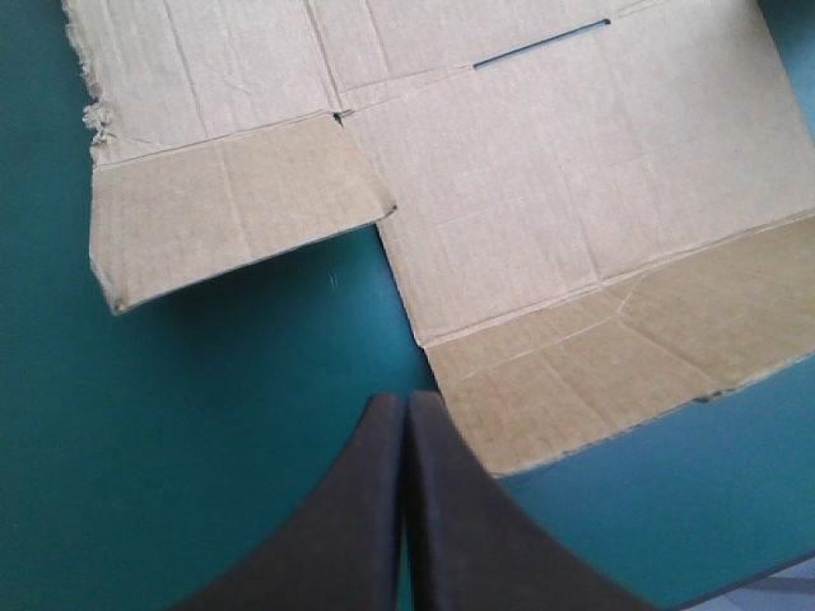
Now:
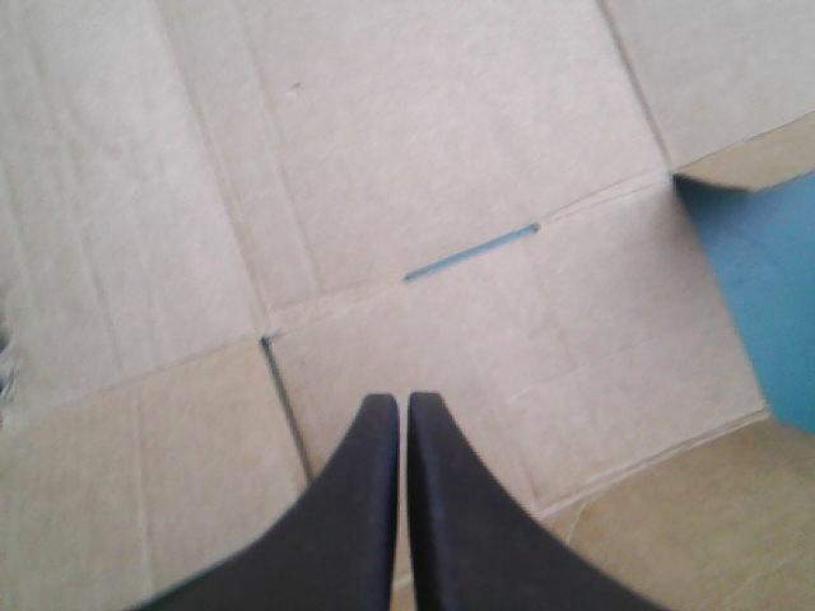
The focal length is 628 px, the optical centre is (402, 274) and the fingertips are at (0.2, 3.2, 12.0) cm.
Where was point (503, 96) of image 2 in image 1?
out of view
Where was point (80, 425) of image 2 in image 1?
[171, 163]
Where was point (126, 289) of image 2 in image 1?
[208, 56]
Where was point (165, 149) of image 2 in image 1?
out of view
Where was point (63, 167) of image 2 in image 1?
out of view
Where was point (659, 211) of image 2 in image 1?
[733, 8]
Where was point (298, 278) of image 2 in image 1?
[369, 61]
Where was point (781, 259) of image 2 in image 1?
out of view
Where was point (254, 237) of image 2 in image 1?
[326, 21]
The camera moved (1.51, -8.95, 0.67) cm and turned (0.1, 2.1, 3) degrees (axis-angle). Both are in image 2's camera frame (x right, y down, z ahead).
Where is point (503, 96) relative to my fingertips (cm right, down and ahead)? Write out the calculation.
In image 1: out of view, so can't triangulate
Depth ≈ 26.5 cm
Right of the camera = (x - centre x) * depth / focal length = (503 - 402) * 26.5 / 628 = 4.3 cm
Down from the camera = (y - centre y) * depth / focal length = (96 - 274) * 26.5 / 628 = -7.5 cm
Offset = (right, down, depth) - fingertips = (4.3, -7.5, 26.5) - (0.2, 3.2, 12.0) = (4.1, -10.7, 14.5) cm
Is that point where the fingertips would close? no
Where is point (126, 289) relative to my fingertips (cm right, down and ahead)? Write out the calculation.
In image 1: (208, 56)
Lens distortion: small
Without the rotation = (208, 56) rotated by (-0.1, -2.1, -3) degrees = (171, 66)
Shift in y = 66 - 289 = -223 px
Pixels from centre = 66 - 274 = -208 px
Depth = (focal length * move down - pixels from centre * move ahead) / shift = (628 * (-8.95) - (-208) * 0.67) / (-223) = (-5620.6 - (-139.36)) / (-223) = -5481.24 / (-223) = 24.6 cm
Right of the camera = (x - centre x) * depth / focal length = (126 - 402) * 24.6 / 628 = -10.8 cm
Down from the camera = (y - centre y) * depth / focal length = (289 - 274) * 24.6 / 628 = 0.6 cm
Offset = (right, down, depth) - fingertips = (-10.8, 0.6, 24.6) - (0.2, 3.2, 12.0) = (-11.0, -2.6, 12.6) cm
Is that point where the fingertips would close? no
